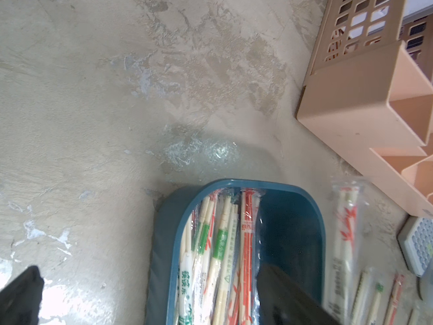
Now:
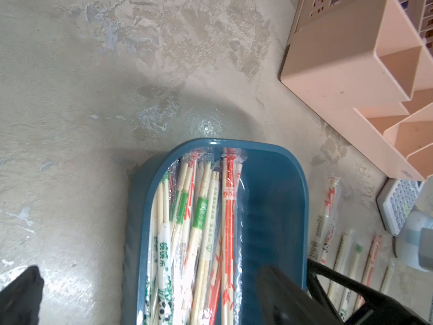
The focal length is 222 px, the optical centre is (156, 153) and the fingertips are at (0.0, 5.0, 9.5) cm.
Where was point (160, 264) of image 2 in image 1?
[181, 292]
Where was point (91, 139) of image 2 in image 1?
[124, 171]
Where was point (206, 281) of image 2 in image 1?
[224, 312]
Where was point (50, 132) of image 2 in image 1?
[90, 165]
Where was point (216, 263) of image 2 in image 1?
[233, 294]
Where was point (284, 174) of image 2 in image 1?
[301, 212]
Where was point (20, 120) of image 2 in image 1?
[66, 154]
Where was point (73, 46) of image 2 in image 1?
[112, 91]
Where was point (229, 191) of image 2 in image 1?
[248, 224]
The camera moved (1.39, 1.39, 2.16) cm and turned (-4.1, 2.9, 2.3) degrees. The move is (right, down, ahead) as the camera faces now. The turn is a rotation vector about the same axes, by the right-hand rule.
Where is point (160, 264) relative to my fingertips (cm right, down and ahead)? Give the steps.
In image 1: (181, 292)
Lens distortion: small
Without the rotation = (181, 292) rotated by (4.1, -2.9, -2.3) degrees = (174, 269)
Parallax in x = 174 - 160 = 14 px
Pixels from centre = 174 - 156 = 18 px
Depth = (focal length · move right - pixels from centre · move ahead) / parallax = (222 · 1.39 - 18 · 2.16) / 14 = (308.58 - 38.88) / 14 = 269.7 / 14 = 19.3 cm
Right of the camera ≈ 0.4 cm
Down from the camera ≈ 9.1 cm
From the fingertips = (right, down, depth) - fingertips = (0.4, 9.1, 19.3) - (0.0, 5.0, 9.5) = (0.4, 4.1, 9.8) cm
Would the fingertips close on that exact spot? no
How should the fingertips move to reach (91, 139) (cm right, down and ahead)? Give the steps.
In image 1: (124, 171)
Lens distortion: small
Without the rotation = (124, 171) rotated by (4.1, -2.9, -2.3) degrees = (113, 157)
Parallax in x = 113 - 91 = 22 px
Pixels from centre = 113 - 156 = -43 px
Depth = (focal length · move right - pixels from centre · move ahead) / parallax = (222 · 1.39 - (-43) · 2.16) / 22 = (308.58 - (-92.88)) / 22 = 401.46 / 22 = 18.2 cm
Right of the camera = (x - centre x) · depth / focal length = (91 - 156) · 18.2 / 222 = -5.3 cm
Down from the camera = (y - centre y) · depth / focal length = (139 - 153) · 18.2 / 222 = -1.1 cm
From the fingertips = (right, down, depth) - fingertips = (-5.3, -1.1, 18.2) - (0.0, 5.0, 9.5) = (-5.3, -6.1, 8.7) cm
Would the fingertips close on that exact spot? no
